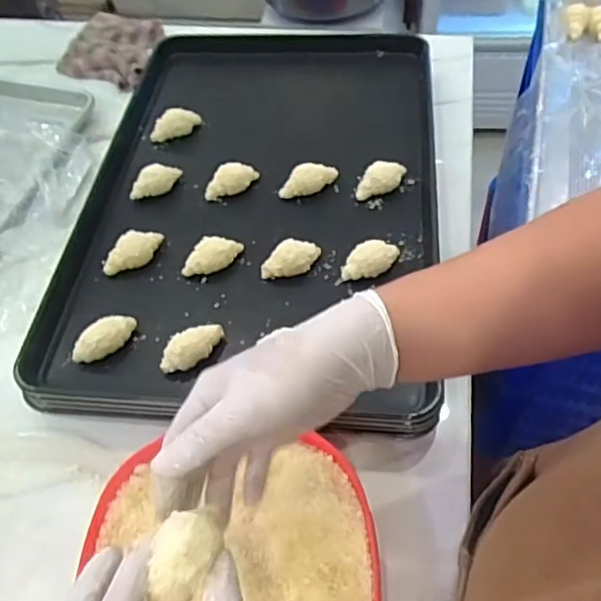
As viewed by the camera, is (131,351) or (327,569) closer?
(327,569)

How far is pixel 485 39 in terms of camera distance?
1984mm

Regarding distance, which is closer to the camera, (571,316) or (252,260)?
(571,316)

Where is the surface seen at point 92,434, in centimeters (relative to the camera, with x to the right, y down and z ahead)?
(-20.1, 13.0, 57.4)

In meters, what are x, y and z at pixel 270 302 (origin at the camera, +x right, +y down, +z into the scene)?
(-0.032, 0.002, 0.630)

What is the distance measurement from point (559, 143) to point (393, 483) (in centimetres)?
43.1

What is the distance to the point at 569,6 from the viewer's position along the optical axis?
836 mm

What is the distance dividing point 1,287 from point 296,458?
16.71 inches

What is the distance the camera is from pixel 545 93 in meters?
0.716

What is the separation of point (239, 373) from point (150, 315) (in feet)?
0.994

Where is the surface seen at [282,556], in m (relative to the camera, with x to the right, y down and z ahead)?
(-0.013, 0.182, 0.422)

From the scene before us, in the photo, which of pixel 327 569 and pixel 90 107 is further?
pixel 90 107

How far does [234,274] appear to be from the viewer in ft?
2.143

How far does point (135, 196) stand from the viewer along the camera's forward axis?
72.5 centimetres

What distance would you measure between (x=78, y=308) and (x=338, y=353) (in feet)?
1.254

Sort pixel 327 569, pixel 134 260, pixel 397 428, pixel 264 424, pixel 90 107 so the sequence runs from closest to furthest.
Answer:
1. pixel 264 424
2. pixel 327 569
3. pixel 397 428
4. pixel 134 260
5. pixel 90 107

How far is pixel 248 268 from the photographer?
2.153 ft

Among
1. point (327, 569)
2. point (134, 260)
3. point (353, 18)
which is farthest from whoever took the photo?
point (353, 18)

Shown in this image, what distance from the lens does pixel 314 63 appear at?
34.73 inches

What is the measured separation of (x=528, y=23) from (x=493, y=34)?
113 mm

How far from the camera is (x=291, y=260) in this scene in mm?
625

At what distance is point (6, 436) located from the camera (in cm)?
56.5

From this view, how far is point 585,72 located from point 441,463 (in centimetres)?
56.2
